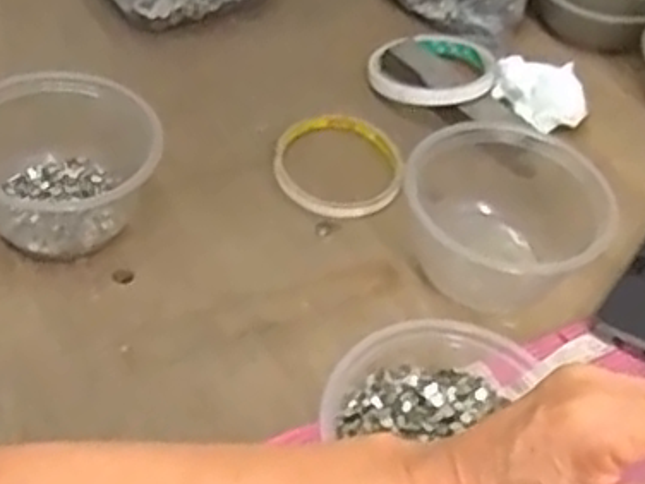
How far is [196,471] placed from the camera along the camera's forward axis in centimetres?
36.2

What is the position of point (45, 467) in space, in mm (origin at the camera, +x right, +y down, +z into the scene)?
(-100, 82, 347)

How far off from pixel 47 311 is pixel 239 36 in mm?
277

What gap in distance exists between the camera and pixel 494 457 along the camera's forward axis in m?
0.365

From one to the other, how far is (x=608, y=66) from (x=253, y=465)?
0.484 meters

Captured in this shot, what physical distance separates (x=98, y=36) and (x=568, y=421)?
48.7 cm

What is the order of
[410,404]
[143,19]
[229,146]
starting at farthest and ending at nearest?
[143,19], [229,146], [410,404]

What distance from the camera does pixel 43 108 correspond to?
0.566 metres

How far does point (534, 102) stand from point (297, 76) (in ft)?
0.528

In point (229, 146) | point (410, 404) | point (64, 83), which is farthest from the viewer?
point (229, 146)

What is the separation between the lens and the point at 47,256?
0.552 m

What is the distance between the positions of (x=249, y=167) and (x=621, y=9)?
0.291 meters

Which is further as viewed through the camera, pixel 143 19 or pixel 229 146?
pixel 143 19

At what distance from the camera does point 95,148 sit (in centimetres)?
59.5

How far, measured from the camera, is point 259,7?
29.03 inches

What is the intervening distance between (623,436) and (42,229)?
13.37 inches

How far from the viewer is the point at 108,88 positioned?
576mm

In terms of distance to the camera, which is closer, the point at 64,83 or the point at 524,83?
the point at 64,83

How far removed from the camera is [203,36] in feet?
2.356

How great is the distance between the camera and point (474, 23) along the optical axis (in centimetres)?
74.0

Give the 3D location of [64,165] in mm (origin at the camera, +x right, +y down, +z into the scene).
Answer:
(-158, -47, 592)

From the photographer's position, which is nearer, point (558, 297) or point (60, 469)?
point (60, 469)

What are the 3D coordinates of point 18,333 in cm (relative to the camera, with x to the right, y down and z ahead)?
(-16.7, 5.0, 52.6)
